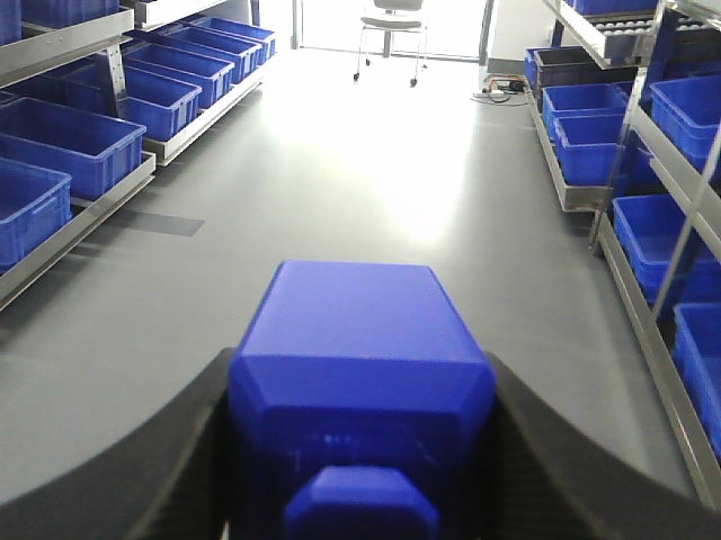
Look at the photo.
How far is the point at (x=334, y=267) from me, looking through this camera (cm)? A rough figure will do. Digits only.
14
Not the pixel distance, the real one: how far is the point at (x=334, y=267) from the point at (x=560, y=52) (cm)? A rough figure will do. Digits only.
335
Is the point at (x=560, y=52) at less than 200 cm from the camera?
no
